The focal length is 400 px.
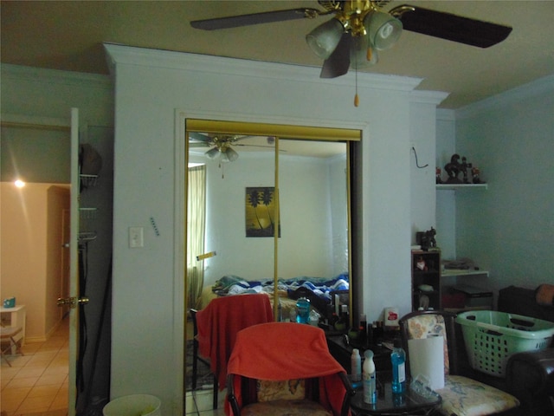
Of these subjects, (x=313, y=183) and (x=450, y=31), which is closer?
(x=450, y=31)

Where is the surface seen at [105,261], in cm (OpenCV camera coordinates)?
(-126, 39, 291)

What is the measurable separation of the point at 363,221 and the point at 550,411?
157 cm

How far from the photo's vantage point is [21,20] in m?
2.15

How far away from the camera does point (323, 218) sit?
3125mm

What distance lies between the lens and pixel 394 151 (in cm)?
308

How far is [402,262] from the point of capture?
10.1 ft

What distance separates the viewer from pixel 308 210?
308cm

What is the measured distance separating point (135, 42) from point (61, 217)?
4645mm

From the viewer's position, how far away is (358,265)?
3041 millimetres

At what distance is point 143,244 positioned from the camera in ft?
8.34

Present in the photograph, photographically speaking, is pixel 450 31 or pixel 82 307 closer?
pixel 450 31

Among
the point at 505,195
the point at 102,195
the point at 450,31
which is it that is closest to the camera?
the point at 450,31

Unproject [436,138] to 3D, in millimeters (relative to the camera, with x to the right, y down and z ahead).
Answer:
(1629, -711, 4031)

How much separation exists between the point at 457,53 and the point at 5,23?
2.73 m

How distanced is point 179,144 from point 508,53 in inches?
88.9

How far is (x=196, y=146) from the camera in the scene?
9.05 ft

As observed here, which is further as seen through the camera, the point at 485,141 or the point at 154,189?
the point at 485,141

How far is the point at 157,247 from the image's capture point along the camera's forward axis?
2.56m

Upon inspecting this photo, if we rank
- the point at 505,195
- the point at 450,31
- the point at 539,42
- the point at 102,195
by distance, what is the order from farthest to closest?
1. the point at 505,195
2. the point at 102,195
3. the point at 539,42
4. the point at 450,31

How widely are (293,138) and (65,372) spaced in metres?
3.18

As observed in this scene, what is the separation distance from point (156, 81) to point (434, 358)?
7.86 feet

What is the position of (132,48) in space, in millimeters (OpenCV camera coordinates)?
(-907, -1005, 2486)
